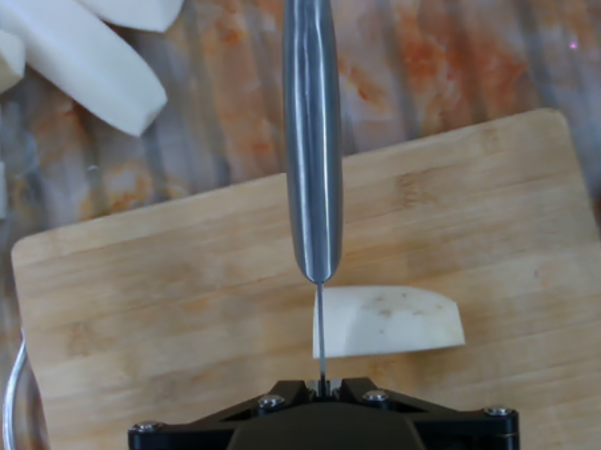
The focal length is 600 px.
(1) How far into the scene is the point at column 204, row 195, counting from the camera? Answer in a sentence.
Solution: It's roughly 36.4 cm from the lens.
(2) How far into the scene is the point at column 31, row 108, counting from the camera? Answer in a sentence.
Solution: It's roughly 40.4 cm from the lens.
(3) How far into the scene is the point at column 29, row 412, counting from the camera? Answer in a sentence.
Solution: It's roughly 38.5 cm from the lens.
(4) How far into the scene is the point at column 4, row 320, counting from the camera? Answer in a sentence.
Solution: It's roughly 39.4 cm from the lens.
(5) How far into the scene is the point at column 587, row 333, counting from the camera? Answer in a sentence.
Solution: It's roughly 32.4 cm from the lens.
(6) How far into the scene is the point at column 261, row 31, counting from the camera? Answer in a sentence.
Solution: It's roughly 38.4 cm from the lens.
